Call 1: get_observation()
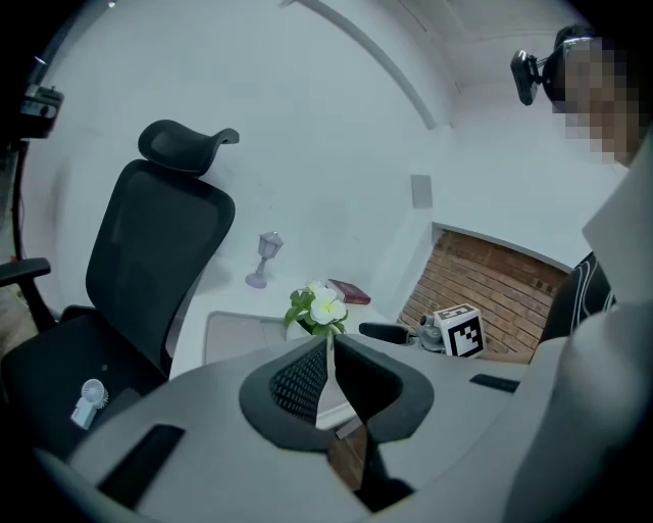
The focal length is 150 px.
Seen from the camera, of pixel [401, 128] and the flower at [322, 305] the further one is pixel [401, 128].
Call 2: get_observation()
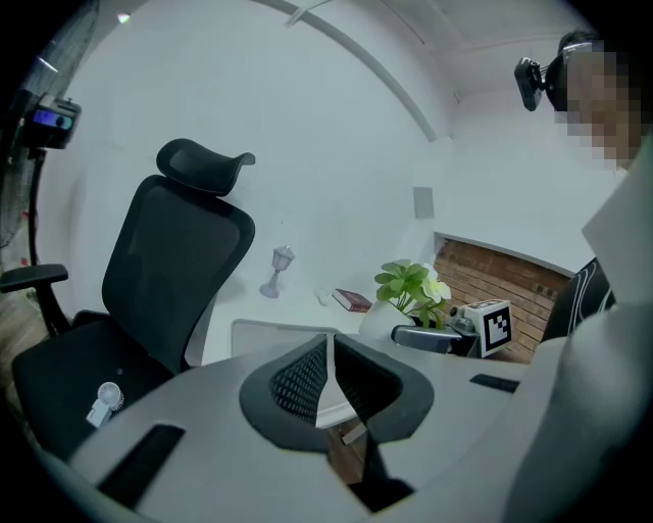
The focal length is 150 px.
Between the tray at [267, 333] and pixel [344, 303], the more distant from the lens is pixel [344, 303].
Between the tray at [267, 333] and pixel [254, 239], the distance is 415 mm.
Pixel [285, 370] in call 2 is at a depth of 62 mm.
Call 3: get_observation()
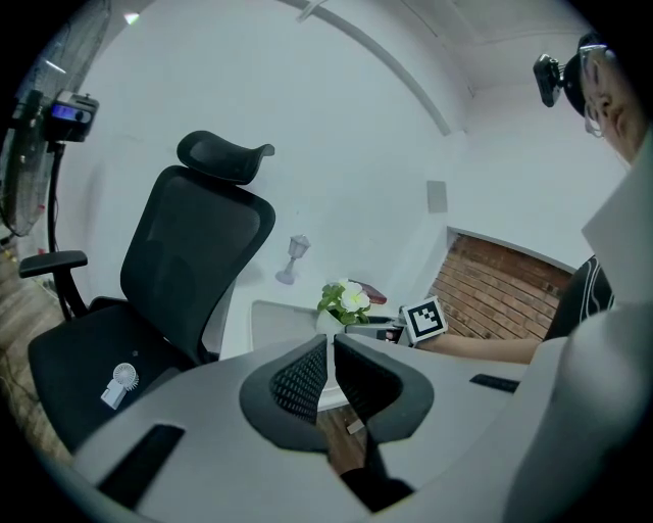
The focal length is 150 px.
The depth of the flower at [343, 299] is 292 mm.
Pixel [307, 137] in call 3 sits 545 mm from the camera.
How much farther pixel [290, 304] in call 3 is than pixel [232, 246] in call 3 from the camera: 85 mm.
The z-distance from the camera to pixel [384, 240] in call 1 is 917 mm.
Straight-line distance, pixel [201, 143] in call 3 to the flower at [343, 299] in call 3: 599 mm.
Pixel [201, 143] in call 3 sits 322 mm from the camera.
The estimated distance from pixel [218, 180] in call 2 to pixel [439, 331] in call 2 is 506 mm.
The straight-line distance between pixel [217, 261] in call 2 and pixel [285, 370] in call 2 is 356 mm.
